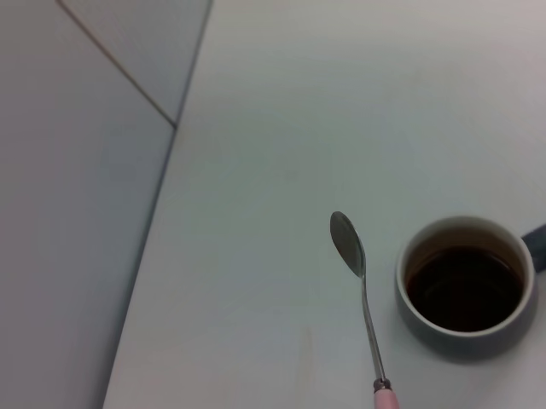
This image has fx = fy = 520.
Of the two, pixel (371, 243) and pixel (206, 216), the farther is pixel (206, 216).
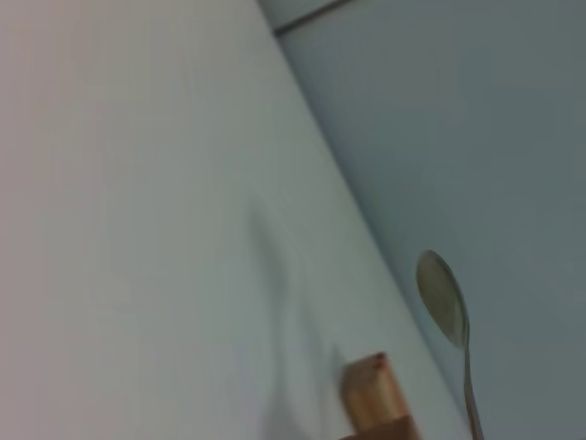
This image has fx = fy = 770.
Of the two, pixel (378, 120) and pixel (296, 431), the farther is pixel (378, 120).
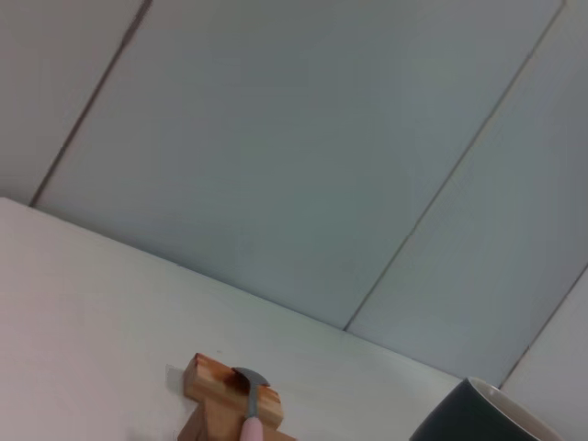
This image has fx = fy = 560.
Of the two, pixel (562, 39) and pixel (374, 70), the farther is pixel (562, 39).
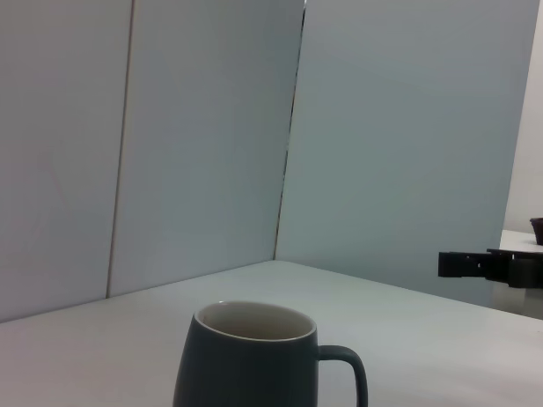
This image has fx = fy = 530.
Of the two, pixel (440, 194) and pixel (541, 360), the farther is pixel (440, 194).
